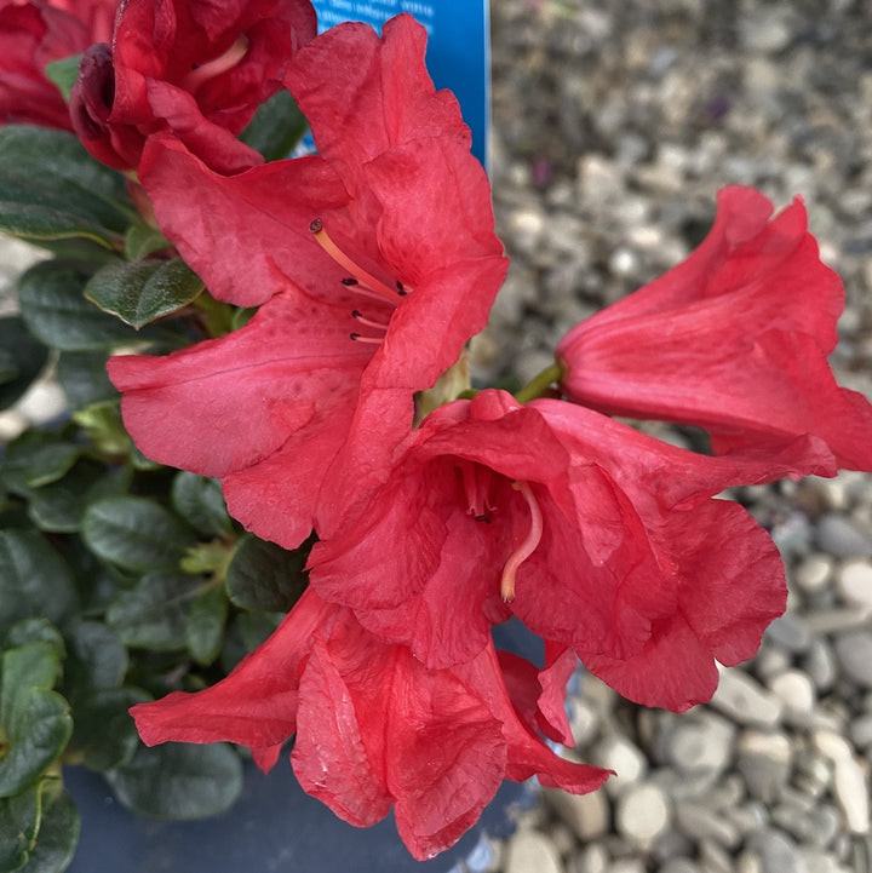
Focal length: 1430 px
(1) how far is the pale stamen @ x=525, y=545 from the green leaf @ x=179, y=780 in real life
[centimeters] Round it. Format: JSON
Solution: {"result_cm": 9}
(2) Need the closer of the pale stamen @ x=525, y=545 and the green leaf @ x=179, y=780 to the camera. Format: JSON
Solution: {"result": "pale stamen"}
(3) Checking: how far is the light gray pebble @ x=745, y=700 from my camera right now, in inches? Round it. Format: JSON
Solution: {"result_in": 13}
